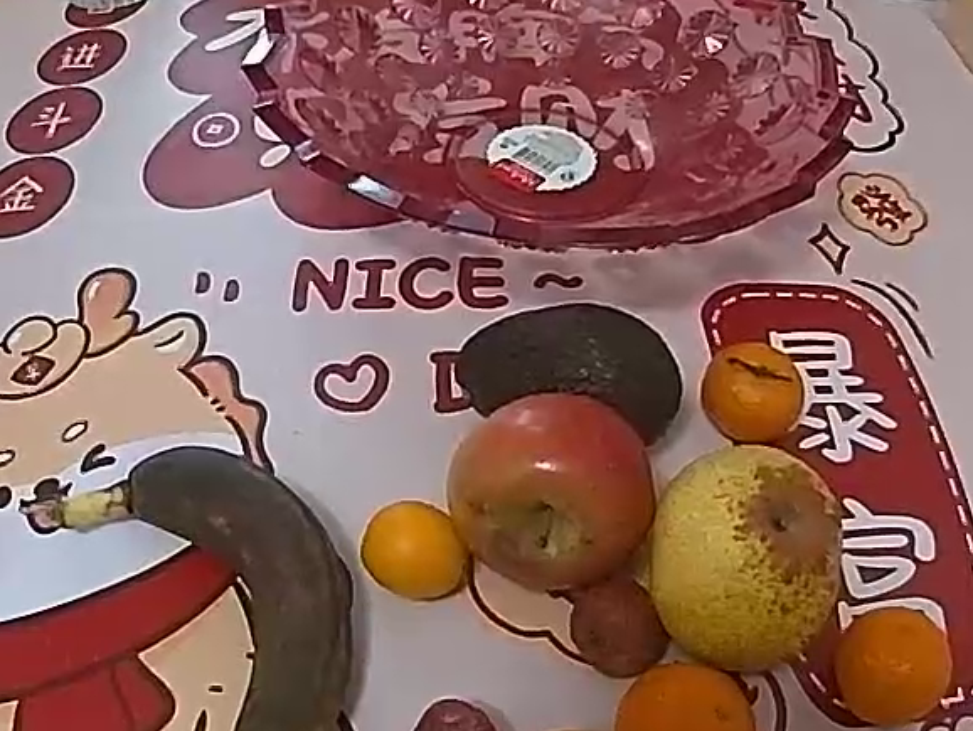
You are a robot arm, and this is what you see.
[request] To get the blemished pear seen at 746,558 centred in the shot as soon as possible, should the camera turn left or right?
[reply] Right.
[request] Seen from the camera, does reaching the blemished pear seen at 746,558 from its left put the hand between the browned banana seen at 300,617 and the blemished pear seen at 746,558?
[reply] Yes.
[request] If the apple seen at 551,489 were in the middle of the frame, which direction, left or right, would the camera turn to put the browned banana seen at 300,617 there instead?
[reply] Left.
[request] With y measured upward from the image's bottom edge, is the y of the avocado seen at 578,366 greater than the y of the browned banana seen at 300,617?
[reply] Yes.
